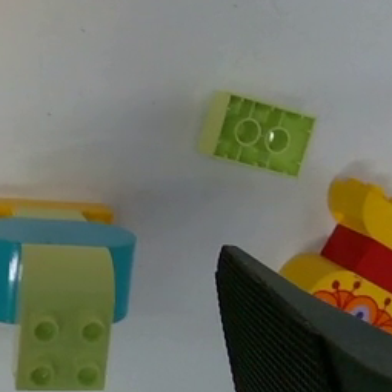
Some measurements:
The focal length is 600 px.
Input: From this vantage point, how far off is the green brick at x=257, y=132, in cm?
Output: Roughly 29cm.
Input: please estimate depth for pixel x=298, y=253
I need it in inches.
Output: Roughly 13in.
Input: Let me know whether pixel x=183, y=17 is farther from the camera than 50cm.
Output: No.
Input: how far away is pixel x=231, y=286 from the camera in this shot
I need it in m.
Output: Roughly 0.14m.
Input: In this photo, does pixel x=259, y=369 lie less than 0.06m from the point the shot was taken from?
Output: No.
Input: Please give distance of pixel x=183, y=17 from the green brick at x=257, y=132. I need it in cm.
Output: Roughly 7cm.
